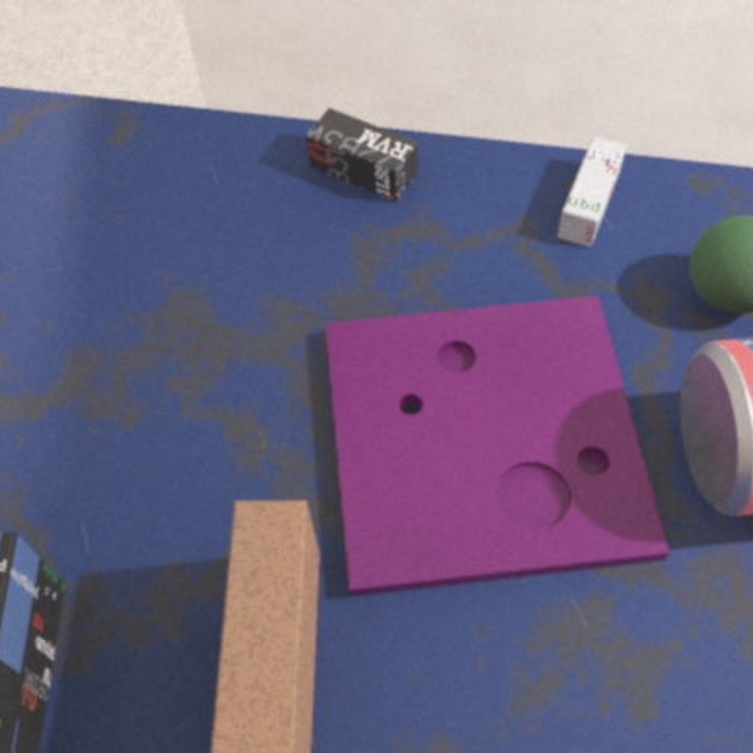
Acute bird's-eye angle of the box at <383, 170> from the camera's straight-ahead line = 57 deg
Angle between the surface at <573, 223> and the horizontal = 89 deg
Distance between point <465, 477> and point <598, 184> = 6 in
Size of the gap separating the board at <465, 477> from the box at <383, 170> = 3 in
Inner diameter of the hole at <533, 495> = 1 in
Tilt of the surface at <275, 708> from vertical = 90 deg
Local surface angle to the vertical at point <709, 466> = 0 deg
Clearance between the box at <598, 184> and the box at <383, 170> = 3 in
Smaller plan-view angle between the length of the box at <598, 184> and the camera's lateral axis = 67 deg
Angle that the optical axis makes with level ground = 59 deg
